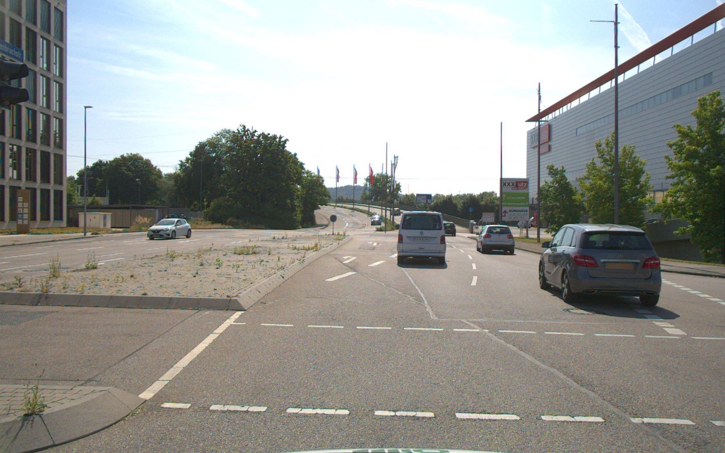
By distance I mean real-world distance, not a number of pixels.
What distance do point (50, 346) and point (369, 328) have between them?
4.07 m

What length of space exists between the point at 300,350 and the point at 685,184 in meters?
29.0

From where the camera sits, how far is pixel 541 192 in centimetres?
5436

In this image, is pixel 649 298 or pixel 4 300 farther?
pixel 649 298

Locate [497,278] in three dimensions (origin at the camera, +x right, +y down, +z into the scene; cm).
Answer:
(374, 153, 1763)

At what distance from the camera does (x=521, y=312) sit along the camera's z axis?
1084 cm

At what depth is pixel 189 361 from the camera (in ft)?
21.5

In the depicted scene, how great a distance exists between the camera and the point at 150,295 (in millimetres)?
10579

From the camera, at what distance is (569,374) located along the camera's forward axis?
6.36 meters

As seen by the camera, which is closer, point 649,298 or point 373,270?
point 649,298

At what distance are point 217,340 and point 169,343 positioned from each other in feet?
1.91

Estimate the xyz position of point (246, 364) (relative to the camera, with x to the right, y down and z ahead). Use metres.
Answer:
(-1.30, 1.43, 6.48)

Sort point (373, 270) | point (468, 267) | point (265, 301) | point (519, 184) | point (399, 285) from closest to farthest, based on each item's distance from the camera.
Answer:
1. point (265, 301)
2. point (399, 285)
3. point (373, 270)
4. point (468, 267)
5. point (519, 184)

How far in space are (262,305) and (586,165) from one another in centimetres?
3827

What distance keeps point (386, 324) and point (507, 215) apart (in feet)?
184

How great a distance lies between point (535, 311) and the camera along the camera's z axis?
1077cm

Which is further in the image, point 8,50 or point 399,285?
point 399,285

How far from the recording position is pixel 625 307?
11756 millimetres

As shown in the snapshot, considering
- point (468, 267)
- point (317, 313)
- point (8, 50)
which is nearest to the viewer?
point (8, 50)

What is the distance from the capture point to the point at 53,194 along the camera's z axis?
200ft

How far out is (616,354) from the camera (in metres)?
7.39

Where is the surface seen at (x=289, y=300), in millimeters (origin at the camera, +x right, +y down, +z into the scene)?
(-1530, 1419, 11731)

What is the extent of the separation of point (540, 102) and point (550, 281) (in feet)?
112
